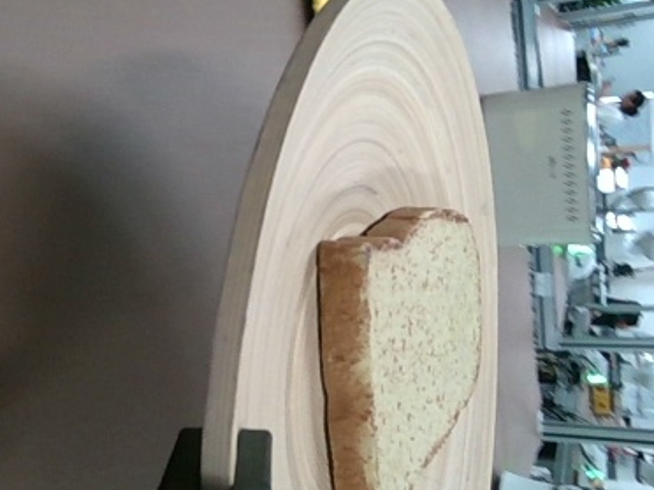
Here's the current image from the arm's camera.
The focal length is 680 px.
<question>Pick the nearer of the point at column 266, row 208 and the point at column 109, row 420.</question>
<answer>The point at column 266, row 208.</answer>
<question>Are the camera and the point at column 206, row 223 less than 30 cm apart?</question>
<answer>Nope.</answer>
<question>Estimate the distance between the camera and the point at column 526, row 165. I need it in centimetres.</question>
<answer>107.7 cm.</answer>
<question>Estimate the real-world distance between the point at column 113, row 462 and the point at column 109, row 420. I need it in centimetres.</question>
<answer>2.0 cm.</answer>
